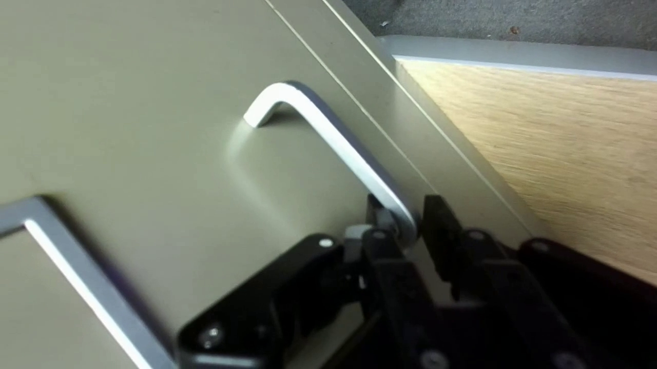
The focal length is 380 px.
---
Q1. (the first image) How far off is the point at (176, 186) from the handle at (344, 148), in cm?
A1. 6.6 centimeters

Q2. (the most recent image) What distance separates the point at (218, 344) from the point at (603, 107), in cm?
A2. 33.4 centimeters

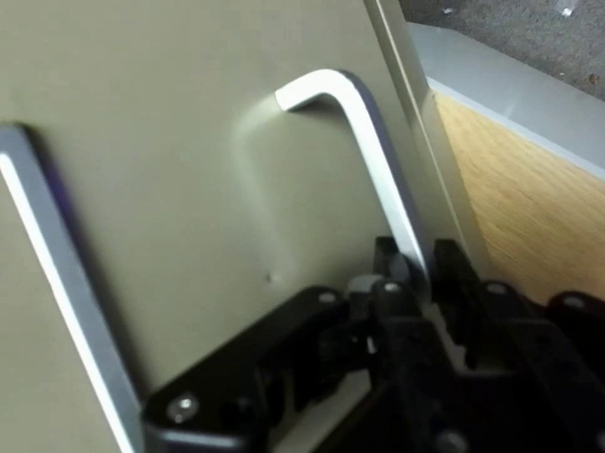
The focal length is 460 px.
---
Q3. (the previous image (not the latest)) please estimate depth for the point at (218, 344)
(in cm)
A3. 8.0 centimeters

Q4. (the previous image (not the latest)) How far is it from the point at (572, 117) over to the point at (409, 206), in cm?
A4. 23.4 centimeters

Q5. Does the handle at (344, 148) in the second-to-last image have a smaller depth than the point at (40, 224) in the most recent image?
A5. no

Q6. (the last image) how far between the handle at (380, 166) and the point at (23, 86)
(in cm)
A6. 11.4 centimeters

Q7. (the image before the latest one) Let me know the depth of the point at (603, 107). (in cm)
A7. 29.5 centimeters

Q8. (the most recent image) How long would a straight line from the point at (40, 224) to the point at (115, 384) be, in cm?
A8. 4.7 centimeters

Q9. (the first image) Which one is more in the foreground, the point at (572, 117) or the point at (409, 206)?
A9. the point at (409, 206)

